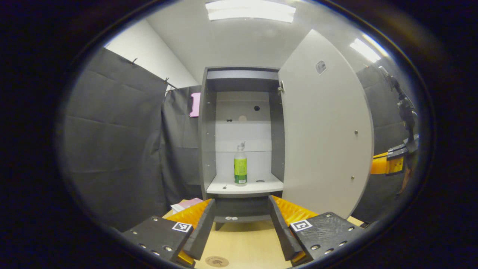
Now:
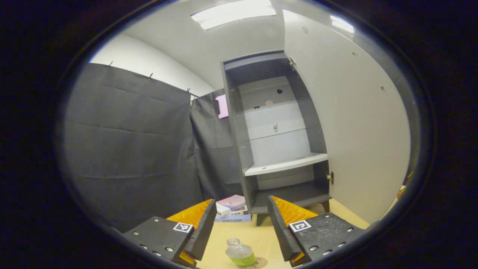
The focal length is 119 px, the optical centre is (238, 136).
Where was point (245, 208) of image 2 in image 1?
hidden
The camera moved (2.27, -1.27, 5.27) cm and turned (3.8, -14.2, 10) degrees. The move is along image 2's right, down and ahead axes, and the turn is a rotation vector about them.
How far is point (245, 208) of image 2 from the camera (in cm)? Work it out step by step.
Match in image 1: hidden, so can't triangulate
Depth by eye ≈ 60.5 cm
